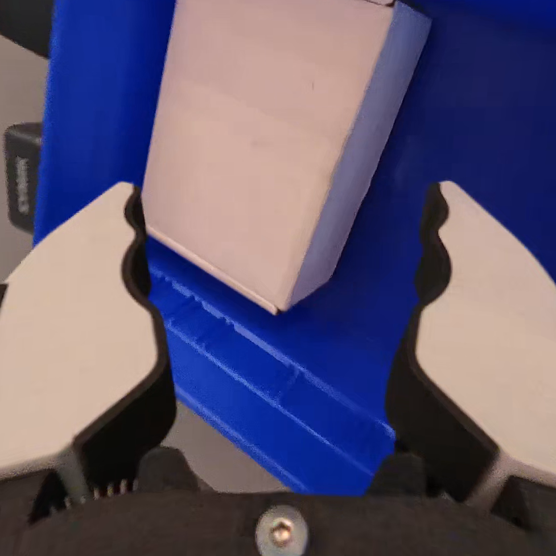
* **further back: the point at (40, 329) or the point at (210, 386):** The point at (210, 386).
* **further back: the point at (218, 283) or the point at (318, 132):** The point at (218, 283).
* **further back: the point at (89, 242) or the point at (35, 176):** The point at (35, 176).
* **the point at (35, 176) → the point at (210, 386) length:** 185 mm.
